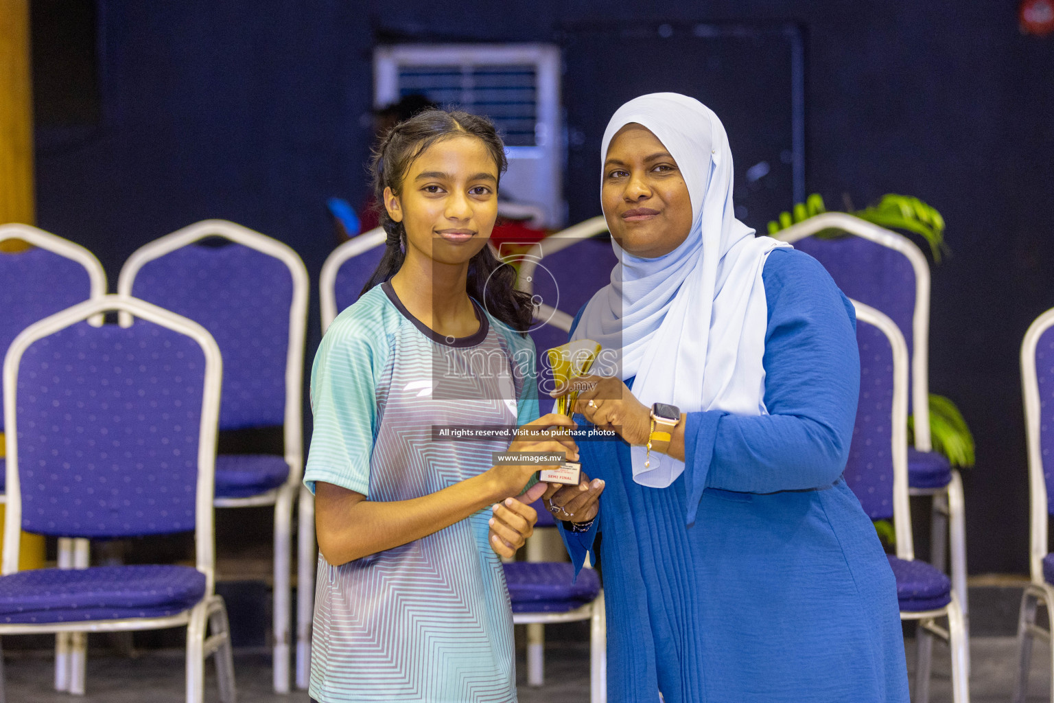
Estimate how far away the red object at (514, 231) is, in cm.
505.0
